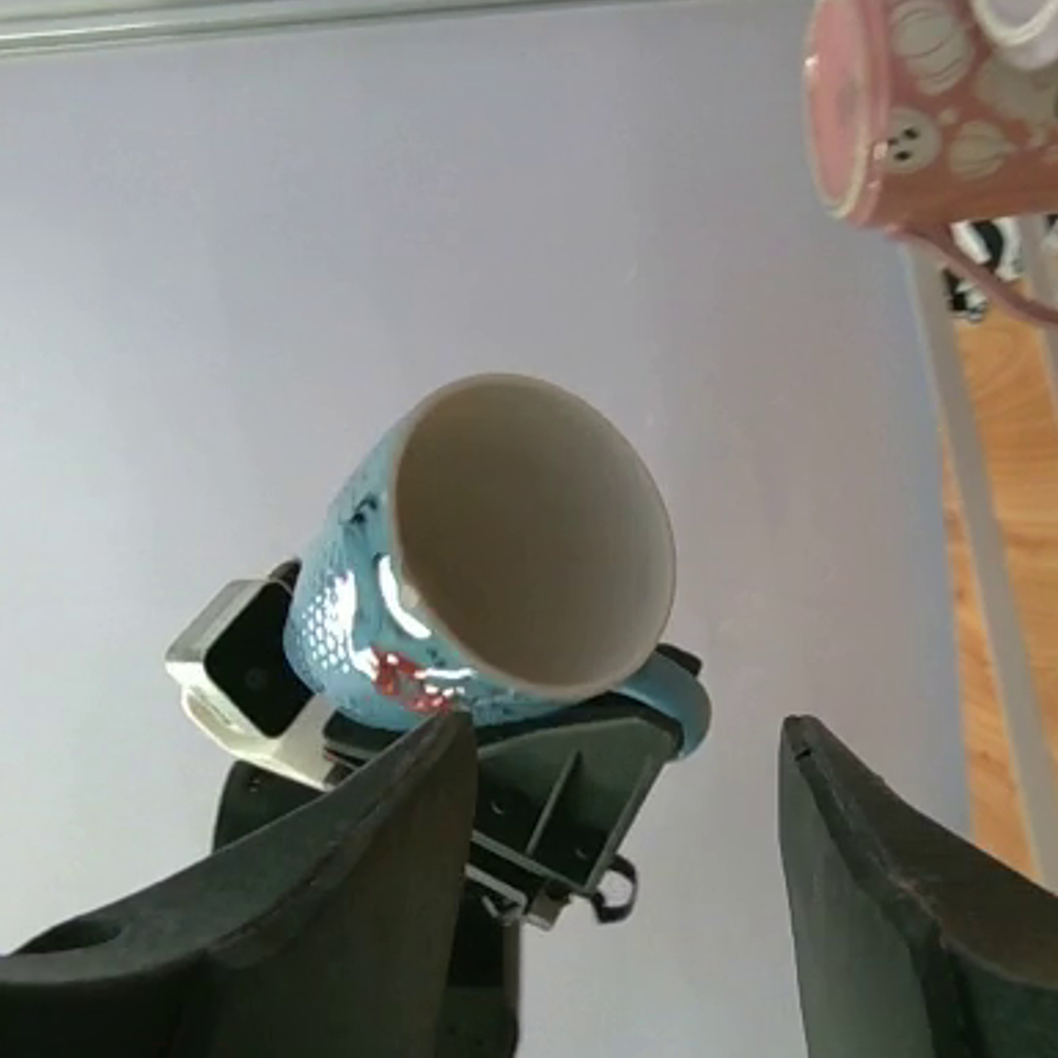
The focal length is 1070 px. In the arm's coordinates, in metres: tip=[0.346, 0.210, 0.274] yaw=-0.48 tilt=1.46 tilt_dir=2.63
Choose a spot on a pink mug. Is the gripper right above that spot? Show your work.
Pink mug: pixel (971, 100)
Going straight down, the gripper lands: right of the picture
Offset right in the picture ≈ -0.242 m
Offset up in the picture ≈ -0.018 m
Picture right, in the arm's axes = (cos(yaw), sin(yaw)) = (cos(-0.48), sin(-0.48)) = (0.887, -0.462)
Picture up, in the arm's axes = (-sin(yaw), cos(yaw)) = (0.462, 0.887)
Move = offset right × picture right + offset up × picture up = -0.242 × (0.887, -0.462) + (-0.018) × (0.462, 0.887) = (-0.223, 0.096) m
New position = tip + move = (0.346, 0.210) + (-0.223, 0.096) = (0.123, 0.306) m
Length of the move = √((-0.223)² + 0.096²) = 0.243 m
Lined up (within 0.02 m)? 0.243 ≥ 0.02, so no
